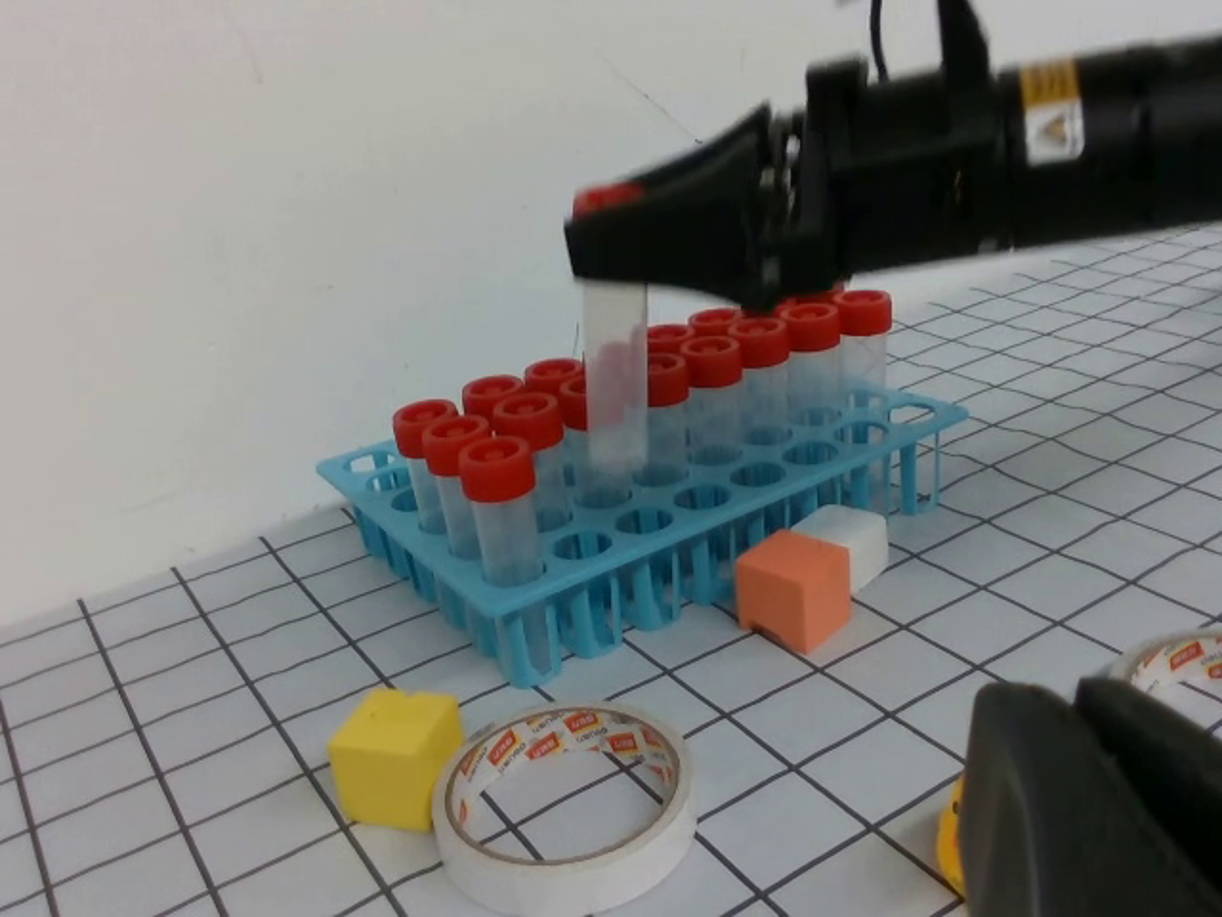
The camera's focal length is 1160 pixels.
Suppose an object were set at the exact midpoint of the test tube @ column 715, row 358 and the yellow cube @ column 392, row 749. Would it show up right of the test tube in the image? No
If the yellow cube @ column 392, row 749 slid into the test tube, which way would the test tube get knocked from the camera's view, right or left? Right
